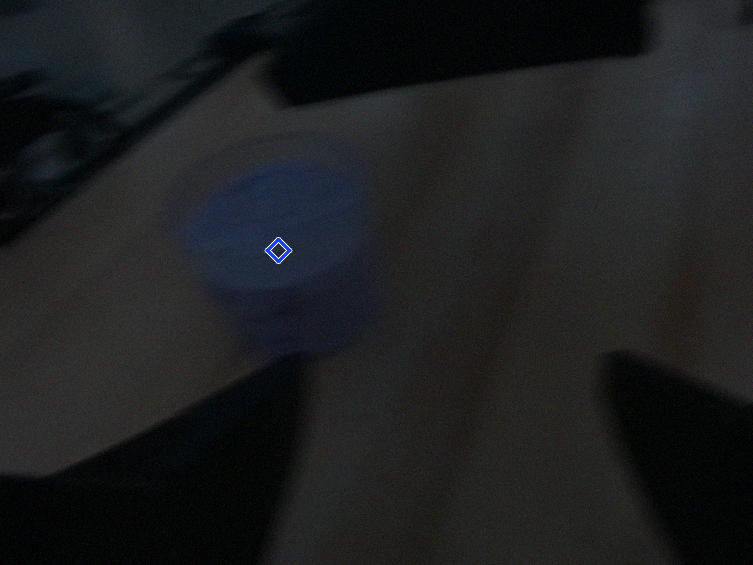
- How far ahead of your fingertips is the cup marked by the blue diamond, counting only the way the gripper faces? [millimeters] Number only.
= 20
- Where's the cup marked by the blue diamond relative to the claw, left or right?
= left
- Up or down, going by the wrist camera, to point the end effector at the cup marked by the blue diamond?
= up
